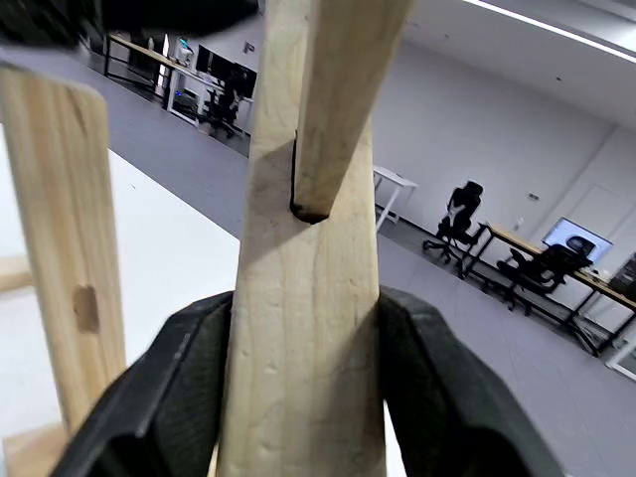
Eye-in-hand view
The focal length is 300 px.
Query: The surface at (324, 181): less than 10 centimeters from camera? (Y/N)
Result: Y
Query: Measure how much further back the surface at (98, 125) is relative to the surface at (208, 430).
Result: Approx. 5.9 centimeters
Query: Estimate the distance that separates the surface at (98, 125) and the surface at (208, 430).
Result: Approx. 12.8 centimeters
Query: Along the viewing direction, how far away is the surface at (209, 455)?
Result: Approx. 6.6 centimeters
Query: I want to know how far the surface at (266, 269) is from the surface at (324, 181).
Result: Approx. 2.8 centimeters
Query: Could you tell me how far apart the surface at (225, 375) and the surface at (209, 455) really are?
Result: Approx. 1.7 centimeters
Query: How far does the camera sit from the surface at (225, 375)?
Result: Approx. 7.6 centimeters
